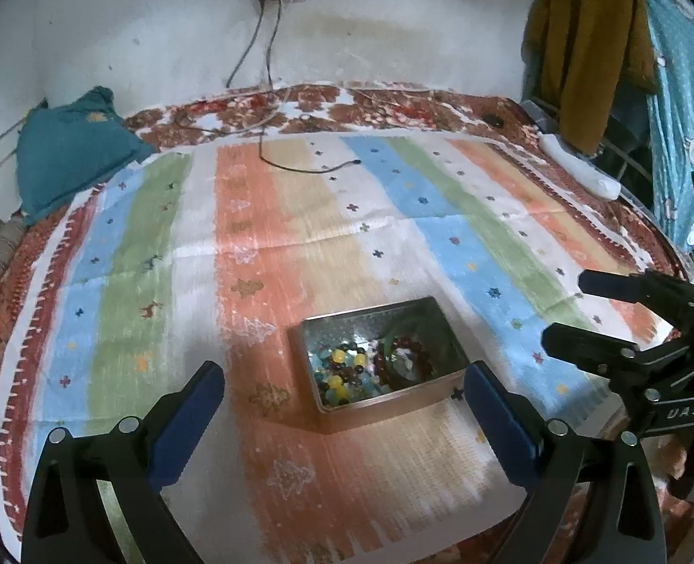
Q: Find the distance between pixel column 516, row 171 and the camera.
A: 75 cm.
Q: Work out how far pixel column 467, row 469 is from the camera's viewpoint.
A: 22 cm.
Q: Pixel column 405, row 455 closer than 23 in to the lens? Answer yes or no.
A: Yes.
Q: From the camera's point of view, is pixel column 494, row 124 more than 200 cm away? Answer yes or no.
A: No.
